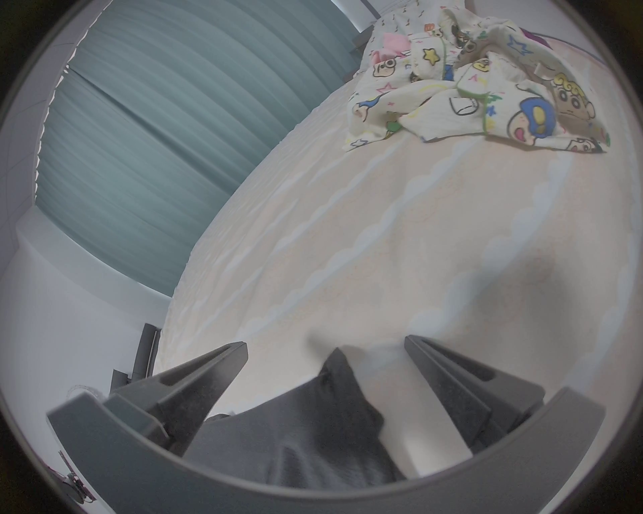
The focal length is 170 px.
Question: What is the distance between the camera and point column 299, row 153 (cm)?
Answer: Approx. 40 centimeters.

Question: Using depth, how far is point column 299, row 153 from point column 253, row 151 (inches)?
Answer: Approx. 41 inches.

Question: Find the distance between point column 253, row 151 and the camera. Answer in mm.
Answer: Approx. 1150 millimeters.

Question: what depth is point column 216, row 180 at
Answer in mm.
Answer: Approx. 1207 millimeters.

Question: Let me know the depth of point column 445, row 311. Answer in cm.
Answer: Approx. 7 centimeters.

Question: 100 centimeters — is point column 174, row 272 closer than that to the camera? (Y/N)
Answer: N.

